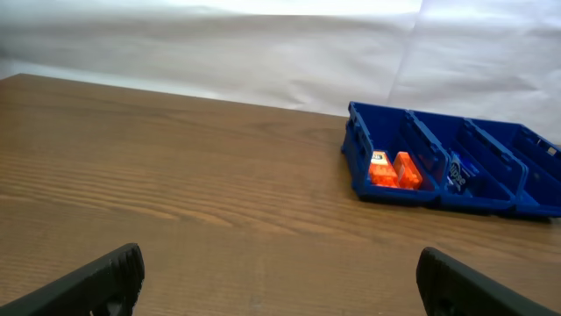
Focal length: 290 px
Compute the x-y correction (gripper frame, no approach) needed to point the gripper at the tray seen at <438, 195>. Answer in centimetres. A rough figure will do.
Aligning the claw with the tray seen at <438, 195> in the gripper's frame takes 19 centimetres to the right and 12 centimetres down.

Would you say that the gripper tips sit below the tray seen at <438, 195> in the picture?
Yes.

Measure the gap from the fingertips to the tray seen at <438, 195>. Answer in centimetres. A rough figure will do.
From the end effector fingertips to the tray seen at <438, 195> it is 33 centimetres.

